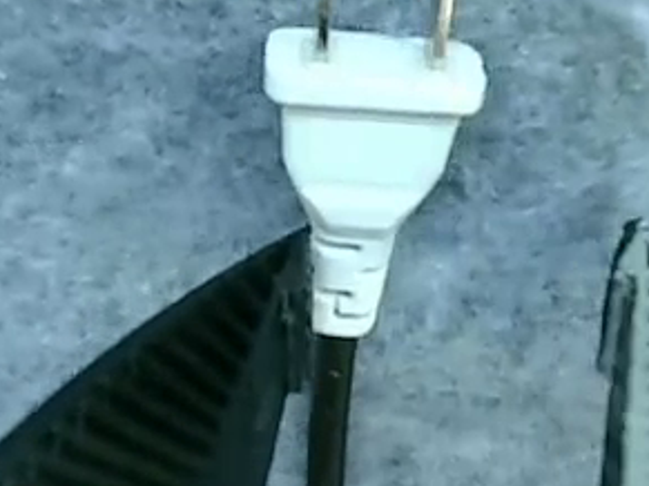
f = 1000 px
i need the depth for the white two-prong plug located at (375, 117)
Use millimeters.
about 109 millimeters

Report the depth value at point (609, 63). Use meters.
about 0.115 meters

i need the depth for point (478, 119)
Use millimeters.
about 120 millimeters

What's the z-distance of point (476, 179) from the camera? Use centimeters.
about 12.4 centimeters

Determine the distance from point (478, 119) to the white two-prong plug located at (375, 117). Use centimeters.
about 1.7 centimeters

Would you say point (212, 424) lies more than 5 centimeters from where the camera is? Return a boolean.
true

